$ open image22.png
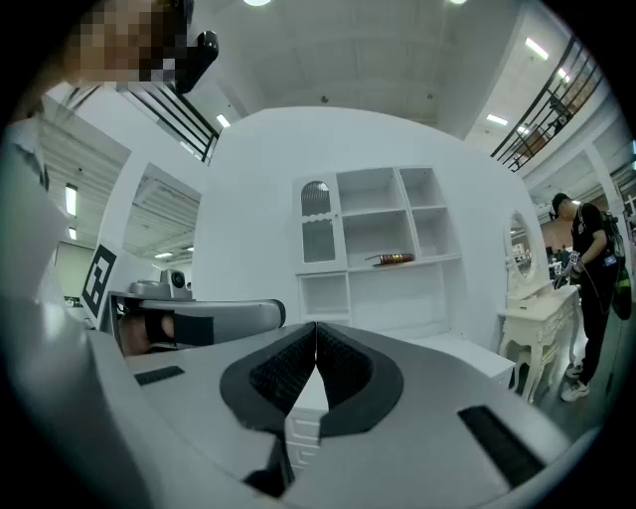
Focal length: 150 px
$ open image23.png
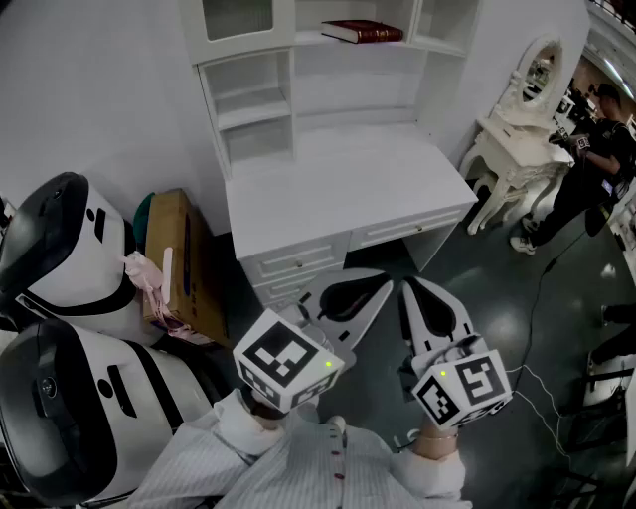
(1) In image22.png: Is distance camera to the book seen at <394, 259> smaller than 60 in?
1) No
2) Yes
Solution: 2)
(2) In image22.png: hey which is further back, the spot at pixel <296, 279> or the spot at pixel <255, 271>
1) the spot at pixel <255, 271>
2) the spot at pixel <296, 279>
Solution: 1)
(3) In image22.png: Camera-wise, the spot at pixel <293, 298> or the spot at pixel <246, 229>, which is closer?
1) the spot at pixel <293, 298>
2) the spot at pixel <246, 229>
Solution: 1)
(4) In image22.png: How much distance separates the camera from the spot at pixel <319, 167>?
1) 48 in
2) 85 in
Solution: 1)
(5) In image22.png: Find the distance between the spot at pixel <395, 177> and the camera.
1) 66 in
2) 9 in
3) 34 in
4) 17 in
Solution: 3)
